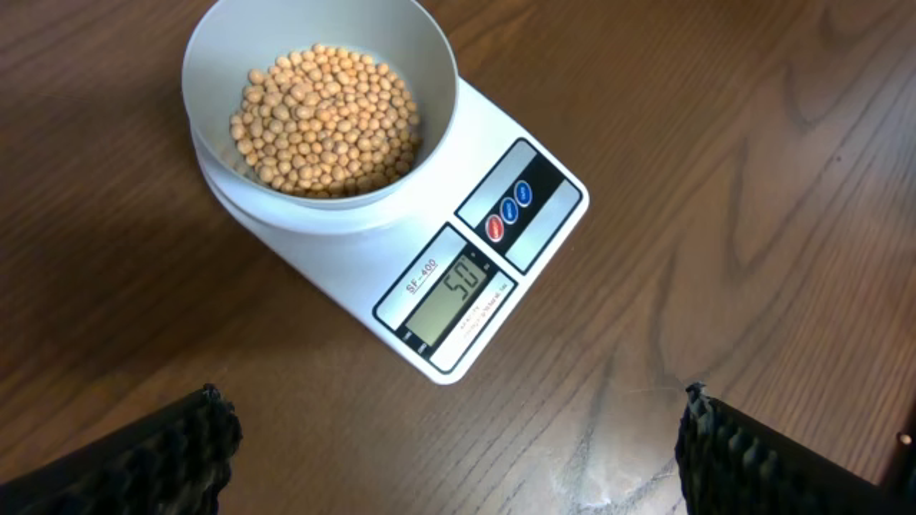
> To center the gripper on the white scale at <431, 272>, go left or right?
left
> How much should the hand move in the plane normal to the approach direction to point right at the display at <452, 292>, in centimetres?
0.5 left, then 6.1 down
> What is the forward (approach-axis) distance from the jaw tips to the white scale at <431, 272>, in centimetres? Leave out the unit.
16.0
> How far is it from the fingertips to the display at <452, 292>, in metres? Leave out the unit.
0.168
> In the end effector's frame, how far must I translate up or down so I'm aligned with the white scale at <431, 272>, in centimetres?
5.0 down
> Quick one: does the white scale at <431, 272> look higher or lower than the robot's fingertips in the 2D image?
higher
